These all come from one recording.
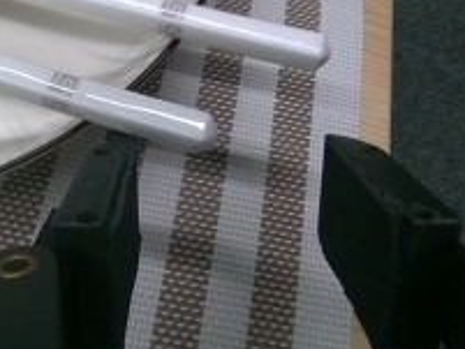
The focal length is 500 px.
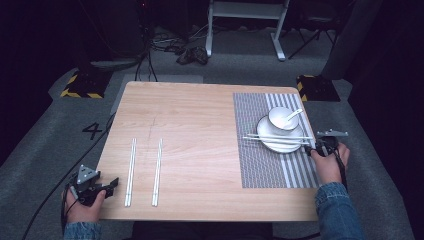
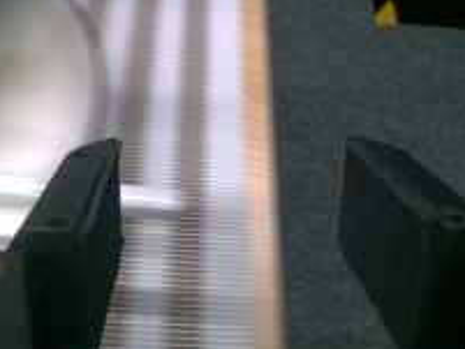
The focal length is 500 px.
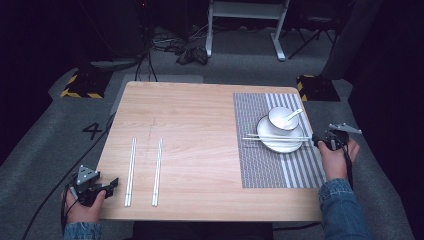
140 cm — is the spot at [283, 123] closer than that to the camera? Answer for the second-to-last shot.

yes

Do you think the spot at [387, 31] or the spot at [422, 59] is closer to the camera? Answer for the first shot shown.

the spot at [387, 31]

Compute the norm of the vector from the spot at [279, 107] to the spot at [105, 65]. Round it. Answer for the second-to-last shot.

84 cm

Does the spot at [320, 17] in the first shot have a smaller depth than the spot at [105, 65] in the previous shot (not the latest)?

yes

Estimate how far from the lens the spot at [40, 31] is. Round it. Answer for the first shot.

14 cm

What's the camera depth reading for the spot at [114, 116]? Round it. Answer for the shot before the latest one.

19 cm

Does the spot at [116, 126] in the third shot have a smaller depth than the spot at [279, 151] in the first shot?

no

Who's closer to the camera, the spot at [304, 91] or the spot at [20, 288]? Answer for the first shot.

the spot at [20, 288]

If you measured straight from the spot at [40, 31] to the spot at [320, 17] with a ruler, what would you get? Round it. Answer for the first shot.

9 cm

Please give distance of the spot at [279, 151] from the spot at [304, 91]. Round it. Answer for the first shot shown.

2 cm

